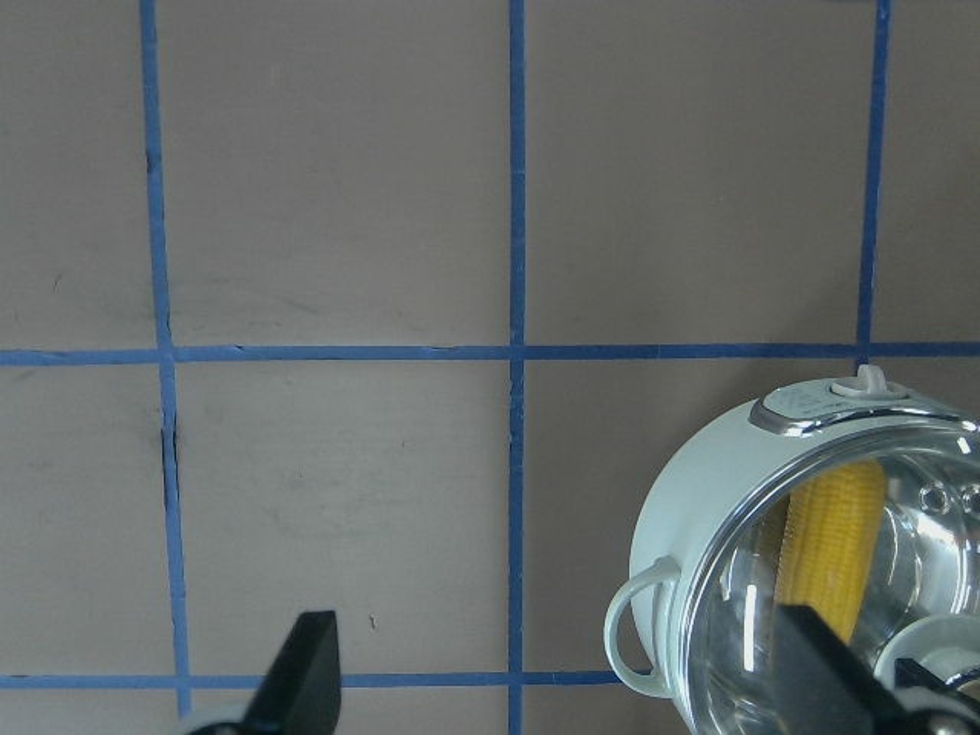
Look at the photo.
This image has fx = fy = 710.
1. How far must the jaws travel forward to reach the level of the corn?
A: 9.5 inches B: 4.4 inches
A
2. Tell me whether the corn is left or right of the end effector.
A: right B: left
A
